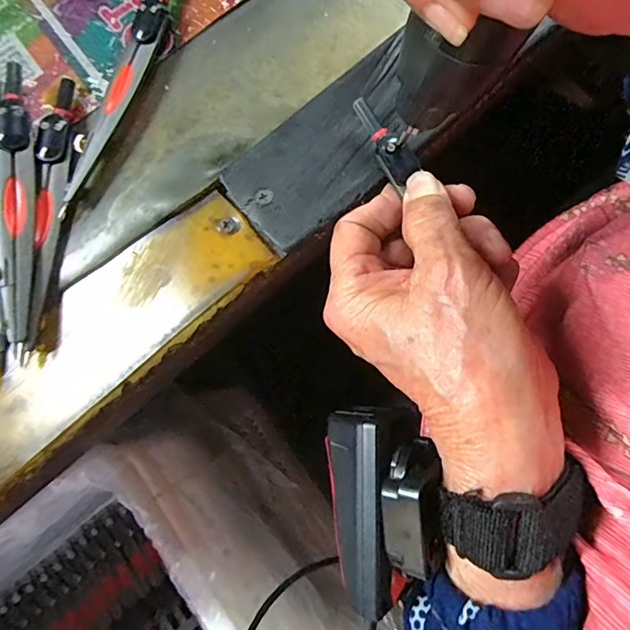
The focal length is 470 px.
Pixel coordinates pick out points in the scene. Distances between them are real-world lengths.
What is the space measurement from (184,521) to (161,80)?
0.915ft

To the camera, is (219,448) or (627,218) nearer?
(627,218)

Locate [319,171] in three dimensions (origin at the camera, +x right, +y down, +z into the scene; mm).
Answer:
(3, -65, 207)

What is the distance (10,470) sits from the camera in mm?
214

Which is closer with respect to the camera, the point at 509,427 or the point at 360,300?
the point at 509,427

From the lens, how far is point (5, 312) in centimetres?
20.6

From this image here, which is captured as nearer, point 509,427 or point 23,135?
point 509,427

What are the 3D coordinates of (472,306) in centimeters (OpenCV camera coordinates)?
(5.3, -0.3, 15.1)

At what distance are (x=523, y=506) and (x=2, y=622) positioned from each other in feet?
1.831

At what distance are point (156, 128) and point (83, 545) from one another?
1.461 feet

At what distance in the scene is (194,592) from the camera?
0.320m

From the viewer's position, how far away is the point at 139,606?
497mm

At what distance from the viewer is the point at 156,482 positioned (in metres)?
0.347

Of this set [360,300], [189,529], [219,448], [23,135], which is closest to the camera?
[360,300]

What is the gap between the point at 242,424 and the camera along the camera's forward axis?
441mm

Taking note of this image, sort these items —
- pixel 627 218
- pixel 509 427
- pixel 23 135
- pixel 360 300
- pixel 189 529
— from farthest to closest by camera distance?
pixel 189 529 → pixel 627 218 → pixel 23 135 → pixel 360 300 → pixel 509 427

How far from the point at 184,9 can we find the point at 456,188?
0.541 feet

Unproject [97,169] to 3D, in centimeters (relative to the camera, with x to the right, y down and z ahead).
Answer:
(-10.2, -7.0, 22.6)

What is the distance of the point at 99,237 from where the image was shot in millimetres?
219

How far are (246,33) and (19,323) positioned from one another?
0.169 meters

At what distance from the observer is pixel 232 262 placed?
0.708 ft

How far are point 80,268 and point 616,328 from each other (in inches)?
9.41

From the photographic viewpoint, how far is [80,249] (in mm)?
220
